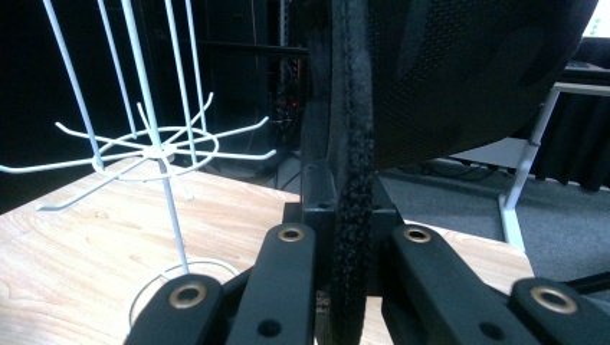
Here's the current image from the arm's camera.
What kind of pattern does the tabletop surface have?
Light wood grain
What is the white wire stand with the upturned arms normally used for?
Hanging or holding small items
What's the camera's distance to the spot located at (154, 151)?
26.8 cm
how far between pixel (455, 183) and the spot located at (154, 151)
199.4 cm
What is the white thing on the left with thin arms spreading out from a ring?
It is a wire rack or stand with hooks.
